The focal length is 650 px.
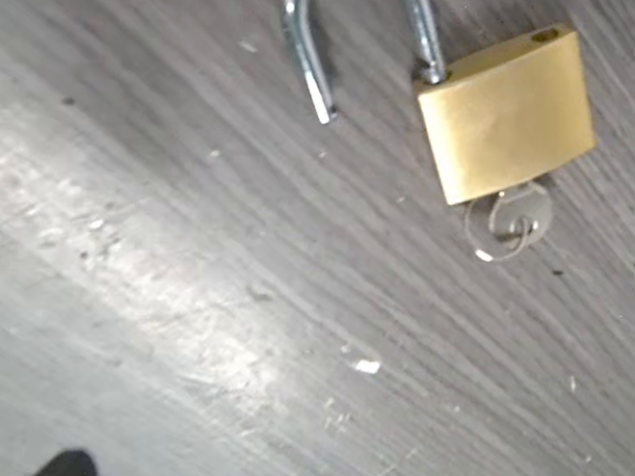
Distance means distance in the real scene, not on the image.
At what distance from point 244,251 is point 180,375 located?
0.111ft

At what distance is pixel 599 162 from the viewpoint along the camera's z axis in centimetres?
15.0

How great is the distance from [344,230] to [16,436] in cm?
8.6

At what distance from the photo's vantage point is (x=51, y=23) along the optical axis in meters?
0.117

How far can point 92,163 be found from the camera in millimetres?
132

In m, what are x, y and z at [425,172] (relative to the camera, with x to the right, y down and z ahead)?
(0.025, -0.014, 0.145)

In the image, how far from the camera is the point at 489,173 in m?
0.135

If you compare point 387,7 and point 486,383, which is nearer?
point 387,7

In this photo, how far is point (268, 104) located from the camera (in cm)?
13.1

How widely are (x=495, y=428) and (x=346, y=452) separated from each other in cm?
4.3

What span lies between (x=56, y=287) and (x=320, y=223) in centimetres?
5.7

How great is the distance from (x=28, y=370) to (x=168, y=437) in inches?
1.42

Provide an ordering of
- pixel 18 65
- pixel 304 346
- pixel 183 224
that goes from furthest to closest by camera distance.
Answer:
pixel 304 346 > pixel 183 224 > pixel 18 65

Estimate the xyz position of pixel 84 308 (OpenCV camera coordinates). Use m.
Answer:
(-0.049, 0.013, 0.148)

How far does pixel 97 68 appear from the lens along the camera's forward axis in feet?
0.401

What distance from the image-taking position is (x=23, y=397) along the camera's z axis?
0.513 feet

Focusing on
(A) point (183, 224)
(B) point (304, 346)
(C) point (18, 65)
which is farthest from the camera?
(B) point (304, 346)

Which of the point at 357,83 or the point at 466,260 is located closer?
the point at 357,83

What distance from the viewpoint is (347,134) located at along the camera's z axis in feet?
0.449

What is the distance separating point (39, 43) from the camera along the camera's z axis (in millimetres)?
119

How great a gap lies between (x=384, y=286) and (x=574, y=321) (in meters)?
0.056

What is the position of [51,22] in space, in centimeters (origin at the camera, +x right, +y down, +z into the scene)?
(-4.8, -3.7, 11.7)

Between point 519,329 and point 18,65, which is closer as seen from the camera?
point 18,65
